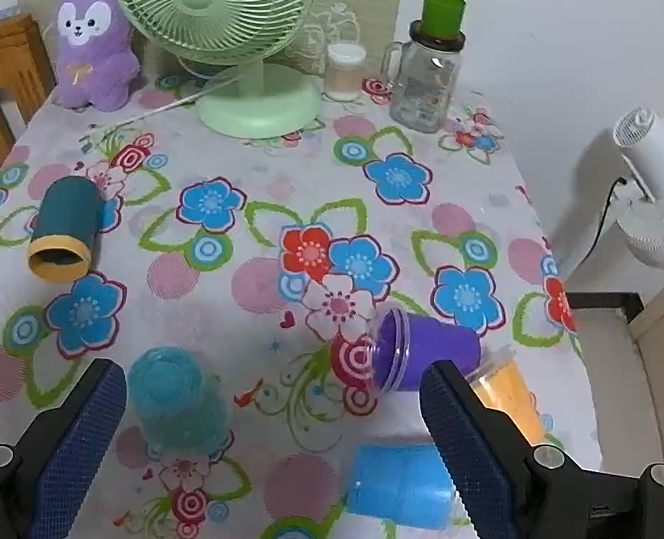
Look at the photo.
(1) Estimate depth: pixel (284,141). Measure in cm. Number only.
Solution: 54.4
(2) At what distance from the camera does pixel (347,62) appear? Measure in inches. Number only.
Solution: 22.0
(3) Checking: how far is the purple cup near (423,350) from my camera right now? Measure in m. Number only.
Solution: 0.320
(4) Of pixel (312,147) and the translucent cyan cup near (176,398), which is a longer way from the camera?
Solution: pixel (312,147)
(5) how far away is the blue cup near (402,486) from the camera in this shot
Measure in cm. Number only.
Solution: 26.8
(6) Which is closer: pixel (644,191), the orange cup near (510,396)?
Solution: orange cup near (510,396)
